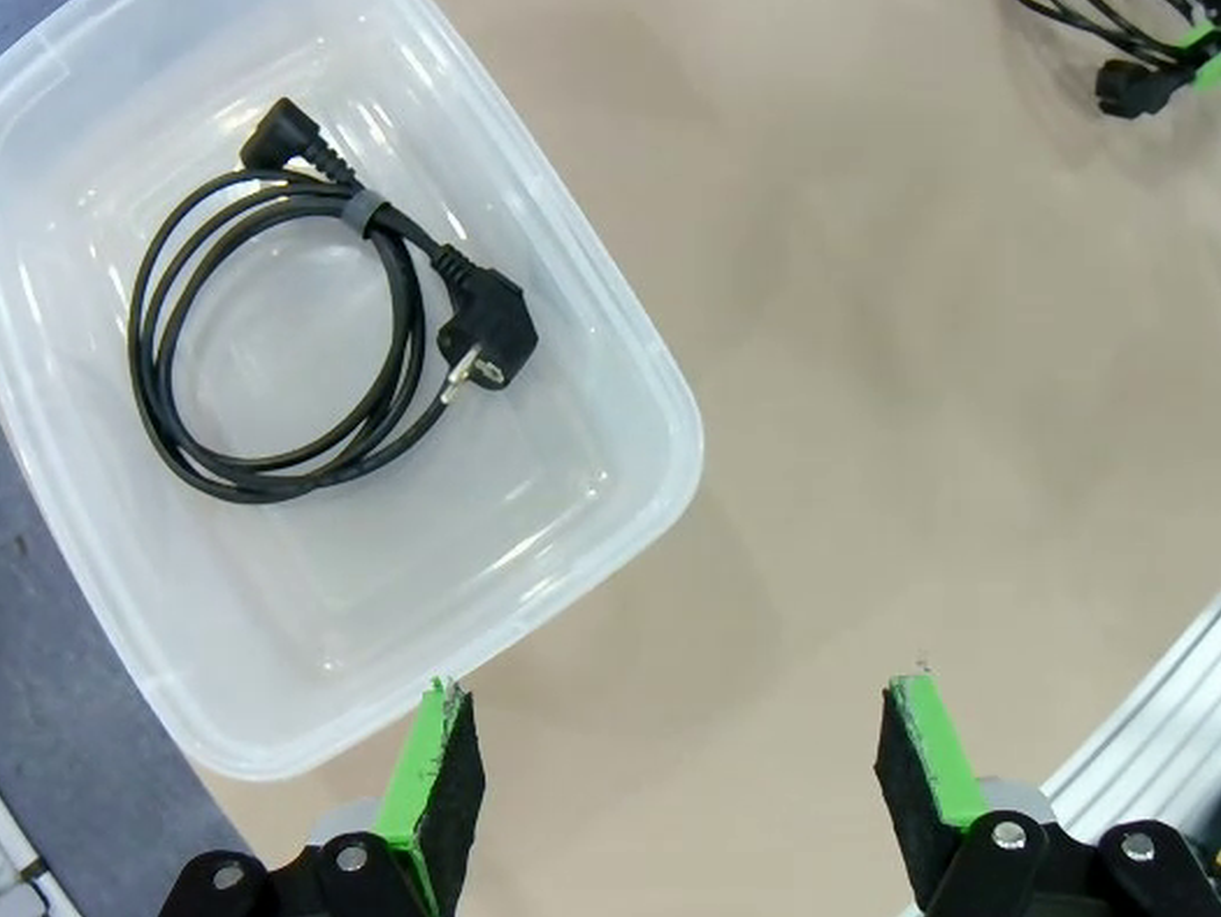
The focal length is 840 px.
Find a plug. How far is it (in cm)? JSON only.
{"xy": [488, 340], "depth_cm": 32.8}
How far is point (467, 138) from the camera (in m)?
0.29
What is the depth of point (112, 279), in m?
0.34
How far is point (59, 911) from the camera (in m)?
1.04
